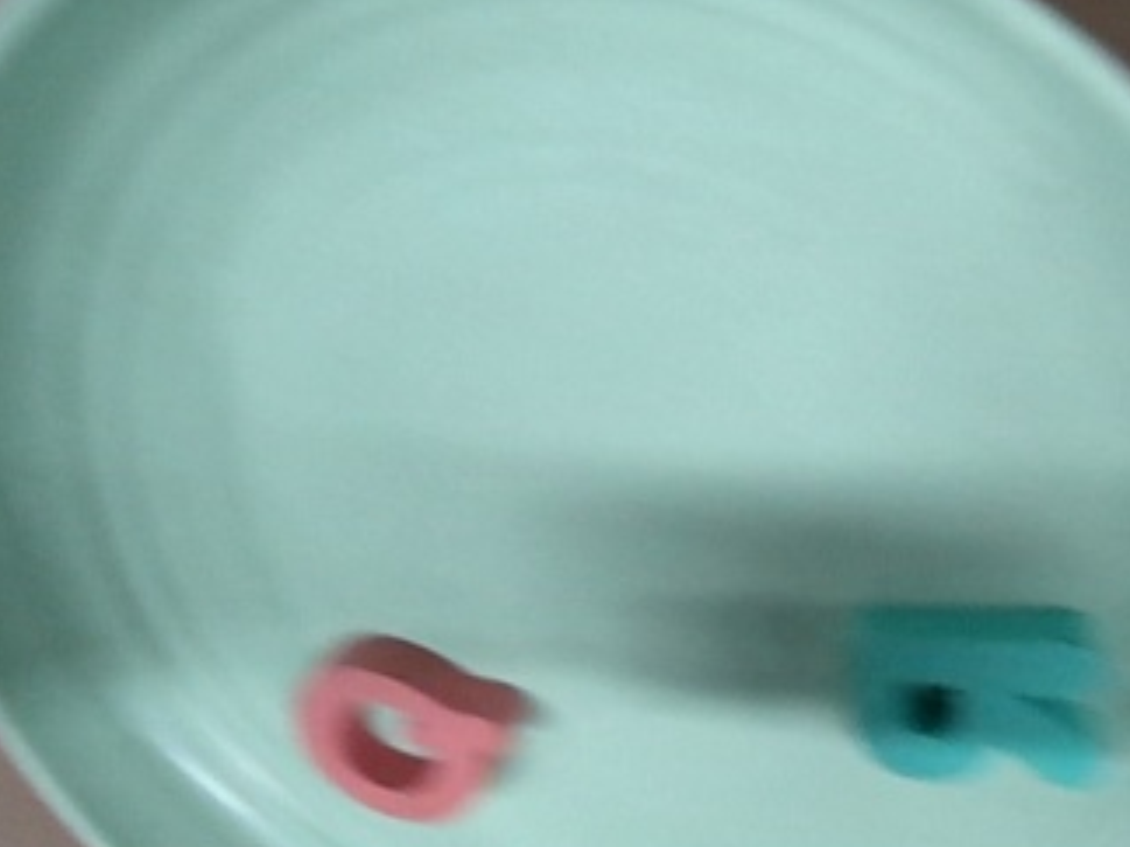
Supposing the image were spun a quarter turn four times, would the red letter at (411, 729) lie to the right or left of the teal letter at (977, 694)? left
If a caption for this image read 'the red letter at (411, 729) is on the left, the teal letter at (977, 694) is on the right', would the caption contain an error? no
